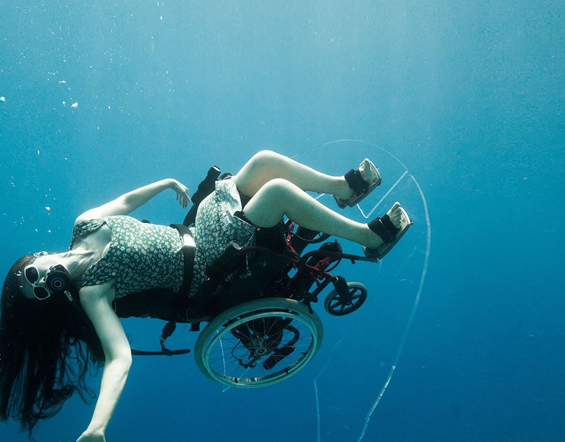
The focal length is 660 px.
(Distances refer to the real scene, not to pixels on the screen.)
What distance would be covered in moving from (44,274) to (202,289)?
0.65m

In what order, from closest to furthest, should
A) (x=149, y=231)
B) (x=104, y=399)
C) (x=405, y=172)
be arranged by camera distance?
(x=104, y=399) < (x=149, y=231) < (x=405, y=172)

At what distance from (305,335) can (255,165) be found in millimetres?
854

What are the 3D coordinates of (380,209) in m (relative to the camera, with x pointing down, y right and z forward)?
(-0.07, 0.70, 4.80)

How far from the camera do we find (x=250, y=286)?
2.75 m

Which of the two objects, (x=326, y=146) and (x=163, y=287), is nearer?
(x=163, y=287)

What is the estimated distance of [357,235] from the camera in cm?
274

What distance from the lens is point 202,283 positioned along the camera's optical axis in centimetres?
278

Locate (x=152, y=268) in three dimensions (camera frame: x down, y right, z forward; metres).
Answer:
(0.20, -0.55, 2.77)

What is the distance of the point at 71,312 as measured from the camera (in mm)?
2804

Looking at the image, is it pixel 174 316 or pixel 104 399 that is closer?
pixel 104 399

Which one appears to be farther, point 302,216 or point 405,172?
point 405,172

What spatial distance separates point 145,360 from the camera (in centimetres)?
498

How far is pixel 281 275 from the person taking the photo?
2.83 m

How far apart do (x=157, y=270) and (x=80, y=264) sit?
0.32 meters

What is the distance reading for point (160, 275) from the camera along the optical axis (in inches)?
110

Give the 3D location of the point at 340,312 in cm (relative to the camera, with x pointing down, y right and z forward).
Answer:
(40, 25, 286)

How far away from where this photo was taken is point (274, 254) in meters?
2.71

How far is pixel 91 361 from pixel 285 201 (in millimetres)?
1407

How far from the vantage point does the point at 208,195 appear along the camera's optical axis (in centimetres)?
302

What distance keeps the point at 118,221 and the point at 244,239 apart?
556 millimetres

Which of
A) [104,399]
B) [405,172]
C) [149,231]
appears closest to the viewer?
[104,399]

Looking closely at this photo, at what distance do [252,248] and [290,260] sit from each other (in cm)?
17
